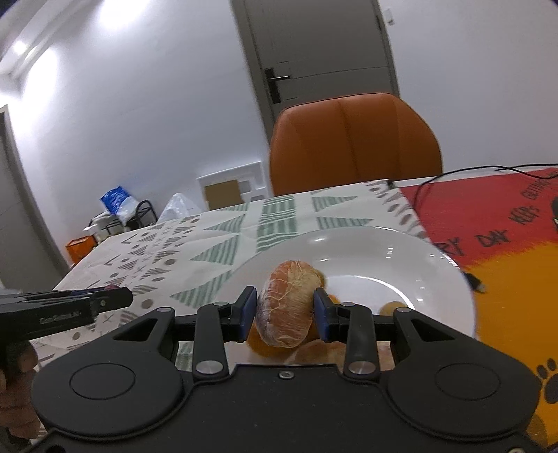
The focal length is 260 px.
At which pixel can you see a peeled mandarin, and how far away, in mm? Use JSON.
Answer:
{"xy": [287, 307], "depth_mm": 120}

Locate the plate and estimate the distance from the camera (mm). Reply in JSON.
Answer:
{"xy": [384, 254], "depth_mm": 236}

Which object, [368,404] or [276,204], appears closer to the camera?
[368,404]

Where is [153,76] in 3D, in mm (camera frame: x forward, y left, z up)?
(1384, 914, 1055)

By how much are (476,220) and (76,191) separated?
2691mm

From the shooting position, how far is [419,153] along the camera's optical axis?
2.051 ft

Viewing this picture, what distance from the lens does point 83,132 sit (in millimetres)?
1555

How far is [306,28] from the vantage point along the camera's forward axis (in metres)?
1.229

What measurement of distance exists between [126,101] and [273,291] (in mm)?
2019

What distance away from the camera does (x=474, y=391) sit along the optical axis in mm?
39

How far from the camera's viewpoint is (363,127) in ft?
2.211

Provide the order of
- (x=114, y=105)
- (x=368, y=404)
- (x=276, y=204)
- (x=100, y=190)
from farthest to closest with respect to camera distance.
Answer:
(x=100, y=190), (x=114, y=105), (x=276, y=204), (x=368, y=404)

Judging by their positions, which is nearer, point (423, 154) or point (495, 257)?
point (495, 257)

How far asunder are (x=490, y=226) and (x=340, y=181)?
46.7 centimetres

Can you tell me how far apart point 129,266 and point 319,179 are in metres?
0.498

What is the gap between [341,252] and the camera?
258mm

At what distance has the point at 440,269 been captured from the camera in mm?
185

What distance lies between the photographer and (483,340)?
0.149 metres

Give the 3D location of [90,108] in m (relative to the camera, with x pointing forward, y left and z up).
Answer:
(1.461, 1.562, 0.970)
